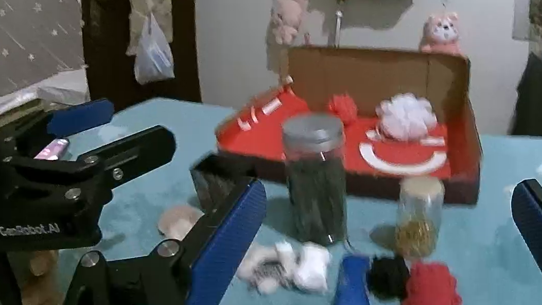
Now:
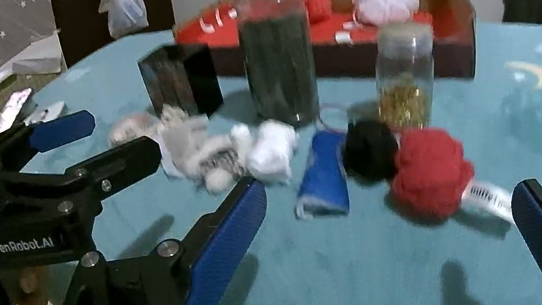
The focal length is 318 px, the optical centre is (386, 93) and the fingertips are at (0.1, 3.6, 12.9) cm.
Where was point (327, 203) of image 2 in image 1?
out of view
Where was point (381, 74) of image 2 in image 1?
[400, 214]
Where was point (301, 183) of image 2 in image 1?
[334, 295]
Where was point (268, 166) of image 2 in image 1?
[310, 282]
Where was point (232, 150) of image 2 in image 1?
[279, 263]
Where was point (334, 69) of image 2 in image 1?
[360, 190]
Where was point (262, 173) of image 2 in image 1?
[305, 287]
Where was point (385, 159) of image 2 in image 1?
[399, 287]
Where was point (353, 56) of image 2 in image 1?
[377, 185]
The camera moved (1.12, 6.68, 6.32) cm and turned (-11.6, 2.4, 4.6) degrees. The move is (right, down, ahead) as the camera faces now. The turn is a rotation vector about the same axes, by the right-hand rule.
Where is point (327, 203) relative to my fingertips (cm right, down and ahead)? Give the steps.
Match in image 1: out of view, so can't triangulate
Estimated depth ≈ 16.1 cm
Right of the camera ≈ -3.2 cm
Down from the camera ≈ 5.9 cm
From the fingertips = (right, down, depth) - fingertips = (-3.2, 5.9, 16.1) - (0.1, 3.6, 12.9) = (-3.3, 2.3, 3.2) cm
Would the fingertips close on that exact spot? no
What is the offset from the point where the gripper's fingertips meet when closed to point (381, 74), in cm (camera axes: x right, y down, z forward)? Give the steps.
Match in image 1: (400, 214)
Lens distortion: too large to triangulate
Estimated depth ≈ 22.5 cm
Right of the camera = (x - centre x) · depth / focal length = (381 - 386) · 22.5 / 318 = -0.4 cm
Down from the camera = (y - centre y) · depth / focal length = (74 - 93) · 22.5 / 318 = -1.3 cm
From the fingertips = (right, down, depth) - fingertips = (-0.4, -1.3, 22.5) - (0.1, 3.6, 12.9) = (-0.5, -4.9, 9.6) cm
Would the fingertips close on that exact spot? no
